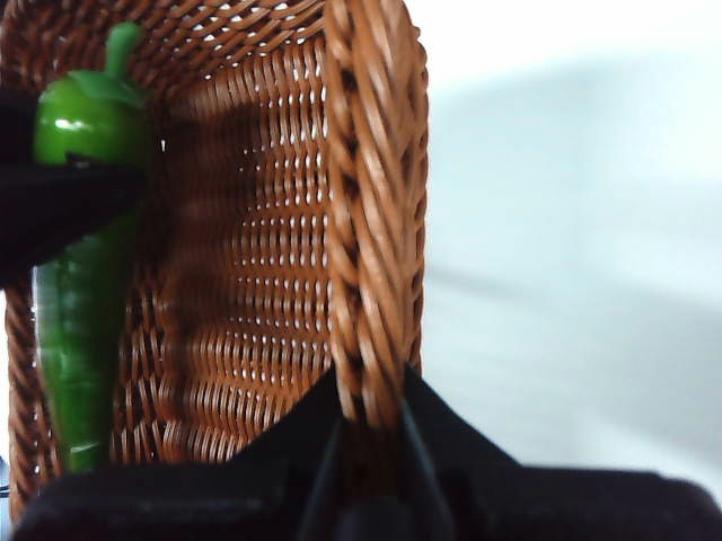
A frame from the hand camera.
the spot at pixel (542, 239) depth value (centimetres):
29.3
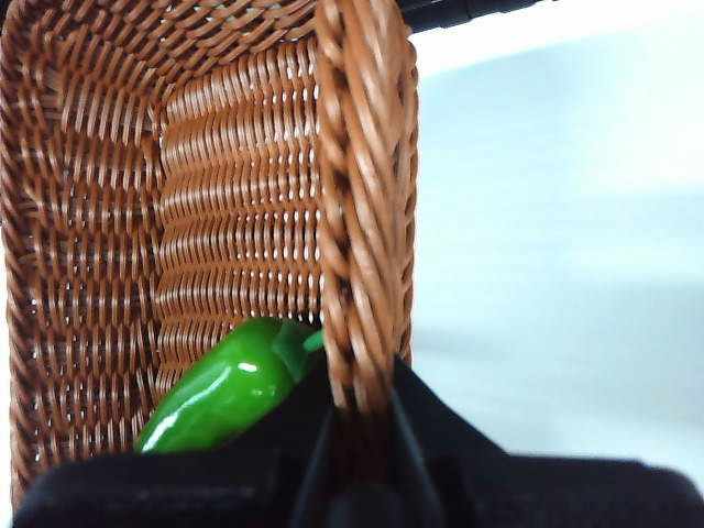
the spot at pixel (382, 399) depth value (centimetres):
10.1
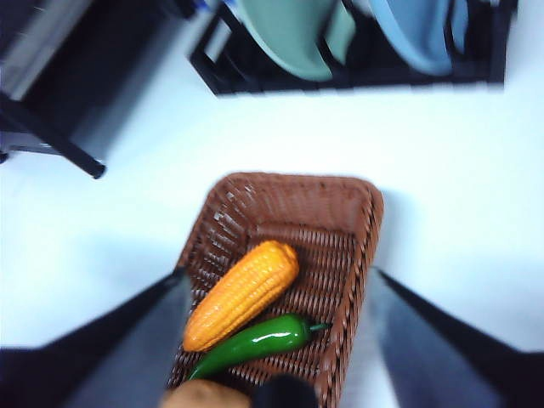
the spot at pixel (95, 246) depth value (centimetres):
56.7
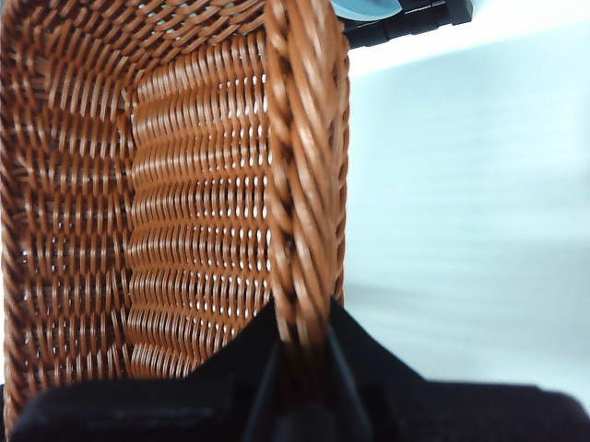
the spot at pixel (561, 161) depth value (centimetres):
28.0
